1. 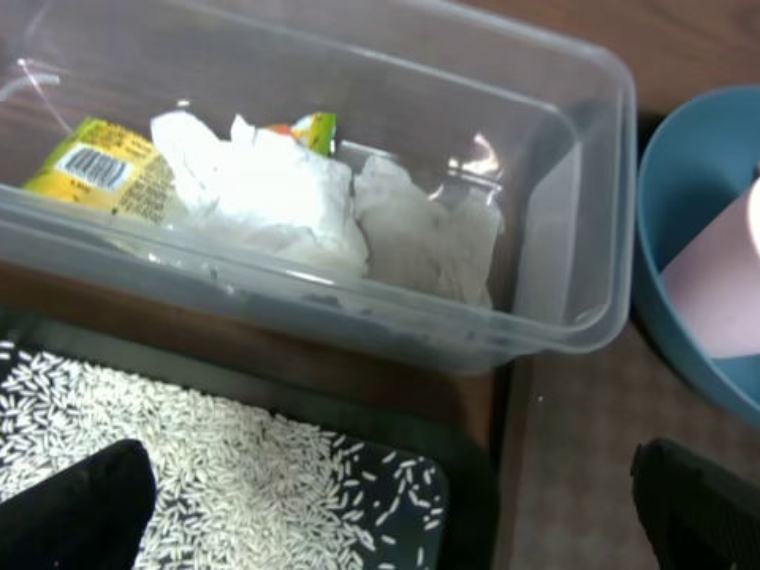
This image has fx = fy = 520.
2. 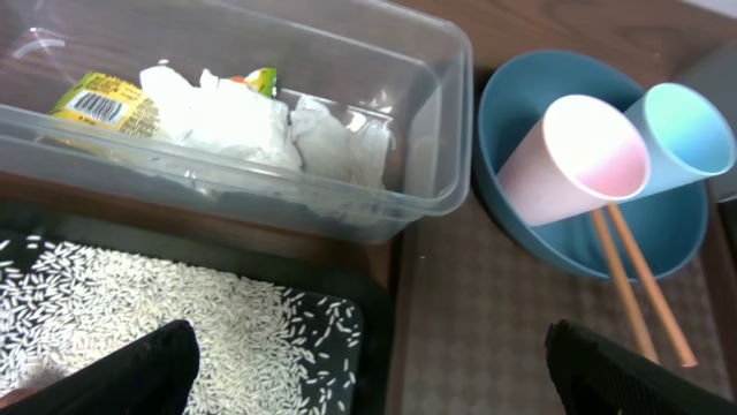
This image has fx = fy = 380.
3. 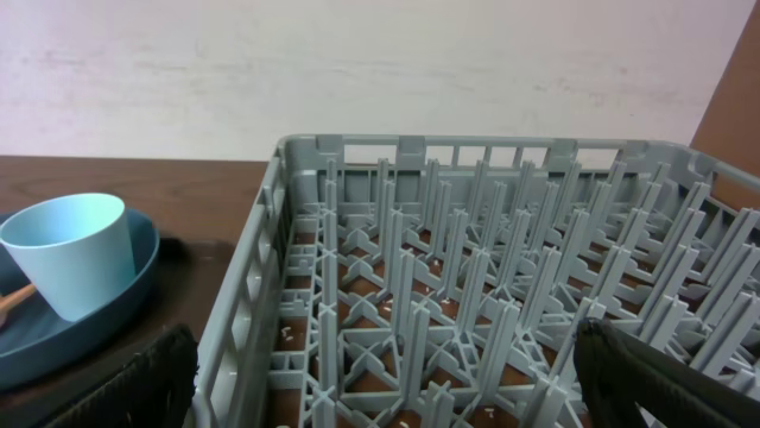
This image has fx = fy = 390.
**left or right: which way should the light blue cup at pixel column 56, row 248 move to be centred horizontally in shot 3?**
right

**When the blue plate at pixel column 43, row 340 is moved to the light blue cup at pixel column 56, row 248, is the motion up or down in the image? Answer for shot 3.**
up

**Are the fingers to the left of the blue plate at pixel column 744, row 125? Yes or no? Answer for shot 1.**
yes

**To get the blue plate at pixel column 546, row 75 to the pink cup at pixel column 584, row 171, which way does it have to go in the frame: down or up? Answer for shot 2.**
down

